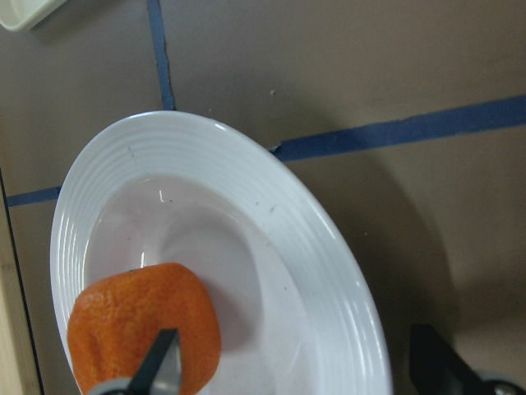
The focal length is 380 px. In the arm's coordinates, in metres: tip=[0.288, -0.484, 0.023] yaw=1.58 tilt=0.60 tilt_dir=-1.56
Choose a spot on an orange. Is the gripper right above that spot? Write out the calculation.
Orange: pixel (119, 313)
Where the gripper would land: (306, 327)
Offset right in the image ~ -0.066 m
Offset up in the image ~ 0.009 m
Image right, in the arm's axes = (cos(yaw), sin(yaw)) = (cos(1.58), sin(1.58)) = (-0.009, 1.000)
Image up, in the arm's axes = (-sin(yaw), cos(yaw)) = (-1.000, -0.009)
Move = offset right * image right + offset up * image up = -0.066 * (-0.009, 1.000) + 0.009 * (-1.000, -0.009) = (-0.008, -0.066) m
Target = tip + move = (0.288, -0.484) + (-0.008, -0.066) = (0.280, -0.550) m
Distance to move = sqrt((-0.008)**2 + (-0.066)**2) = 0.066 m
Lined up (within 0.02 m)? 0.066 >= 0.02, so no
